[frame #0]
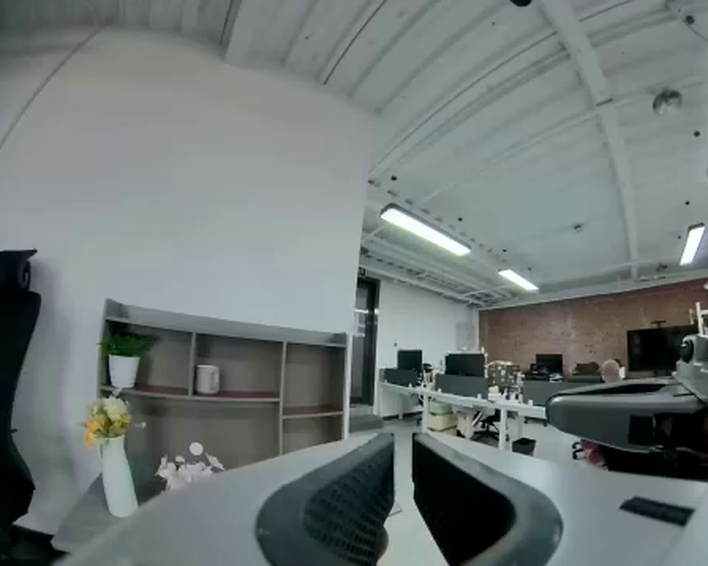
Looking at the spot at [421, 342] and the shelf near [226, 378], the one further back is the spot at [421, 342].
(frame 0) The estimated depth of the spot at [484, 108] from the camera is 4.5 feet.
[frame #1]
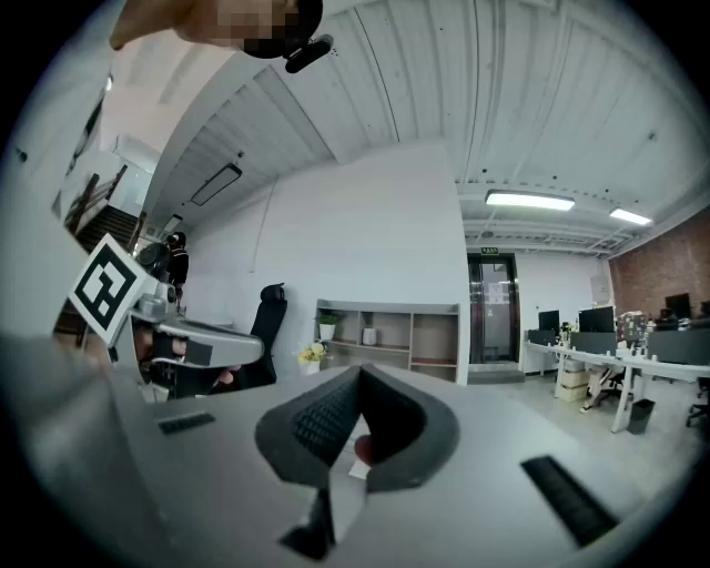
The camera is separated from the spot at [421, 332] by 3.1 feet.
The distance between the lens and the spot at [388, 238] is 3.8 feet.
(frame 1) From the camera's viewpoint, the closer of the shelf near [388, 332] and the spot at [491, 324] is the shelf near [388, 332].
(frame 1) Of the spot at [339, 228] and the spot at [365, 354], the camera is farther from the spot at [339, 228].
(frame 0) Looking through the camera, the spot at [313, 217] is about 3.8 feet away.
